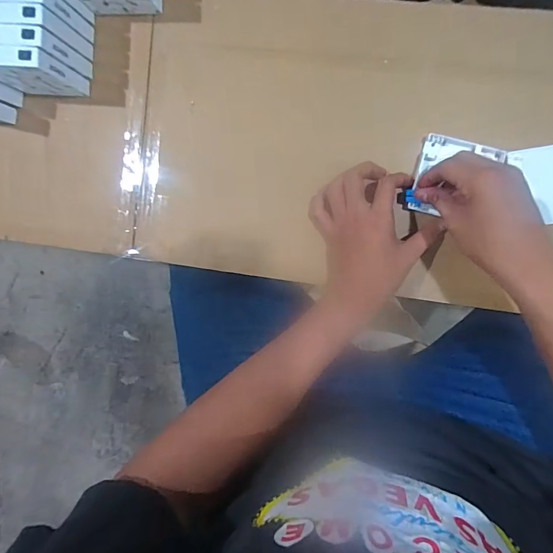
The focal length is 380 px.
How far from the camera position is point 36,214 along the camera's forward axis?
523 millimetres

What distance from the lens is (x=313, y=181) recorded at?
47.2 cm

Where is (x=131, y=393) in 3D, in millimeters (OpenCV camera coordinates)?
(-494, 401, 1360)

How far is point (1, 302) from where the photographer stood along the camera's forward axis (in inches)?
56.96

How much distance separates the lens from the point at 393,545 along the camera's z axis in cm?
23.5

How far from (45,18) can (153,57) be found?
0.113m

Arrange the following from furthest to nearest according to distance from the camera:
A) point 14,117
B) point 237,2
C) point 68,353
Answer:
point 68,353, point 14,117, point 237,2

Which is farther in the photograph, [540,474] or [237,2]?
[237,2]

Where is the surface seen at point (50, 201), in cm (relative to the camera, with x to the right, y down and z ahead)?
(-29.5, -10.0, 51.6)

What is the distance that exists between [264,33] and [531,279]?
1.300ft

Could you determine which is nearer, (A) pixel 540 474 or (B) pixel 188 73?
(A) pixel 540 474

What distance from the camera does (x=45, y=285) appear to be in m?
1.410

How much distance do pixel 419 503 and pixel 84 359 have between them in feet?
4.466

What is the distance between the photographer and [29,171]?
514 millimetres

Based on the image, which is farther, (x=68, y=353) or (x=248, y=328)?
(x=68, y=353)

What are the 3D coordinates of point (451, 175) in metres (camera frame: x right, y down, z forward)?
(0.162, -0.093, 0.342)

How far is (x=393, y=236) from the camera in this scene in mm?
390

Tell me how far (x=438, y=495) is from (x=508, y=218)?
0.230 metres

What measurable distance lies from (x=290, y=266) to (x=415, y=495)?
0.898 ft

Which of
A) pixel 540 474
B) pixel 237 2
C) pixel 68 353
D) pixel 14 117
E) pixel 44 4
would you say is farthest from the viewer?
pixel 68 353

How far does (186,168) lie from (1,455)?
155.1 centimetres

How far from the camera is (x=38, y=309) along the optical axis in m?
1.414

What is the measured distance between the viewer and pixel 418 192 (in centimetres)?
39.9
